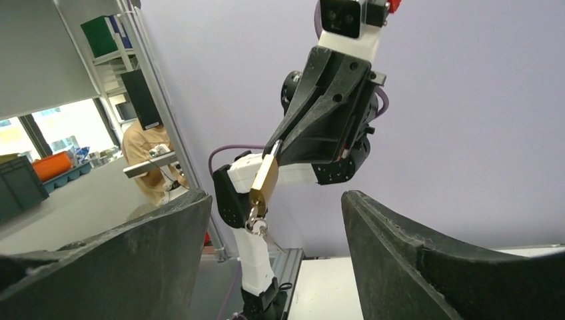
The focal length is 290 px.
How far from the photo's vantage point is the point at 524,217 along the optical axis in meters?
0.752

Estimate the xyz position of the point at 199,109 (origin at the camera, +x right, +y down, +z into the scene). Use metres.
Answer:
(-0.241, -0.146, 0.856)

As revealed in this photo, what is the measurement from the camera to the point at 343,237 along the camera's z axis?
91.5 cm

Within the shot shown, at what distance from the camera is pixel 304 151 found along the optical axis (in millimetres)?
257

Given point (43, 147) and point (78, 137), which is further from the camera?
point (78, 137)

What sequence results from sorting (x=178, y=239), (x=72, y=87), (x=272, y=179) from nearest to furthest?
(x=178, y=239)
(x=272, y=179)
(x=72, y=87)

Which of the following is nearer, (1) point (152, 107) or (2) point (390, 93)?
(2) point (390, 93)

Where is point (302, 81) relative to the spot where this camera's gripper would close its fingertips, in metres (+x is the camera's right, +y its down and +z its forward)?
(0.023, -0.088, 0.112)

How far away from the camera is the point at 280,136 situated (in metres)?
0.235

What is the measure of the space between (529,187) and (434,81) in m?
0.371

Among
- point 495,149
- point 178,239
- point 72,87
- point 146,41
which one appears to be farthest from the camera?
point 72,87

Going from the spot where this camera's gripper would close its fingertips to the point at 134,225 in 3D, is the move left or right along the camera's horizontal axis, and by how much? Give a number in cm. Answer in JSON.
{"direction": "left", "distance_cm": 4.4}

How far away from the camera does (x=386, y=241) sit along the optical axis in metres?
0.089

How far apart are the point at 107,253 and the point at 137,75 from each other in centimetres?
100.4

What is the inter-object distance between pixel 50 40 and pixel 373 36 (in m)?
3.152

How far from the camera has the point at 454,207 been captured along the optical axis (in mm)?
789

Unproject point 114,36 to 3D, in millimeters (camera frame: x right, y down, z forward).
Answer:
(-1432, -1053, 2451)

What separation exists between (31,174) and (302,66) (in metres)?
2.125

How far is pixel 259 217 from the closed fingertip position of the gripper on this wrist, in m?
0.069

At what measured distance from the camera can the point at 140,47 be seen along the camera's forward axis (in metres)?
0.789

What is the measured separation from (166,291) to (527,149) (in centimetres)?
87.6

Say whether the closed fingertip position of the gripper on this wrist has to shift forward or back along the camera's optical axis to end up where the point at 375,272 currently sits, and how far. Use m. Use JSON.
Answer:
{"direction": "back", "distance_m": 0.051}

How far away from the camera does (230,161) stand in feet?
2.950

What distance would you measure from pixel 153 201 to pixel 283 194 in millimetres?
1143

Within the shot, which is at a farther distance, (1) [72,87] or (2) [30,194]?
(1) [72,87]

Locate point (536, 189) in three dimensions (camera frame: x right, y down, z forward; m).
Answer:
(0.649, 0.077, 0.720)

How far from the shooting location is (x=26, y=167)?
1888 millimetres
